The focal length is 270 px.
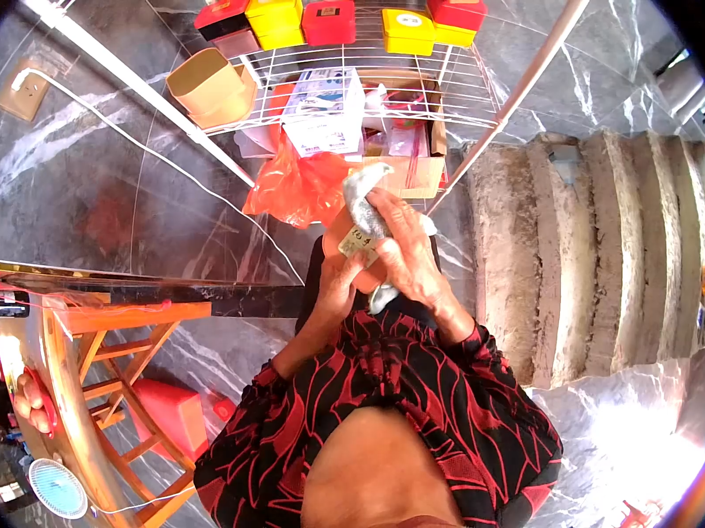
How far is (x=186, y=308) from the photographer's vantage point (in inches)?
37.36

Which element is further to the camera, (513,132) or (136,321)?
(513,132)

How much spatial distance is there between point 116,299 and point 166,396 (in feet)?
2.467

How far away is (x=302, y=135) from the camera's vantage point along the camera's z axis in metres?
0.492

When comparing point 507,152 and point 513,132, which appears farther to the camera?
point 507,152

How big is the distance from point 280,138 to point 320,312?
1.124ft

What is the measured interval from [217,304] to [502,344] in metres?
1.357

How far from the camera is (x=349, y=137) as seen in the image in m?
0.501

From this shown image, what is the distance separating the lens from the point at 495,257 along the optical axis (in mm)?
1082

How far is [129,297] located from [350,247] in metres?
1.586

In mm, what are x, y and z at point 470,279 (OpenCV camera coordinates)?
(539, 71, 1158)

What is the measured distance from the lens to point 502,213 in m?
1.087

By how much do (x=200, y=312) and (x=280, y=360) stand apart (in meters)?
0.933

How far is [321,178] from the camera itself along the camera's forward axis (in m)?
0.520

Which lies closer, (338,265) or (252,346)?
(338,265)

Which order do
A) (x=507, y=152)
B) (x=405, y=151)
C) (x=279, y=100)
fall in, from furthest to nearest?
(x=507, y=152)
(x=405, y=151)
(x=279, y=100)

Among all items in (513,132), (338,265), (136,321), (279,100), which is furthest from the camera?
(513,132)

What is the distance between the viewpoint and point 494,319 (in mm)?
1035

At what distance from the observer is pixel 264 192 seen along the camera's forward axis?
49.0 cm

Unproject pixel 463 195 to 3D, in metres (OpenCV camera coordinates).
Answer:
(0.535, -0.326, 1.201)

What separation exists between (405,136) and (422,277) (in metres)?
0.444

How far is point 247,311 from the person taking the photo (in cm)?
120.7

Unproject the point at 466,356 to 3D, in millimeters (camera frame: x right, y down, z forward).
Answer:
(176, 140, 372)
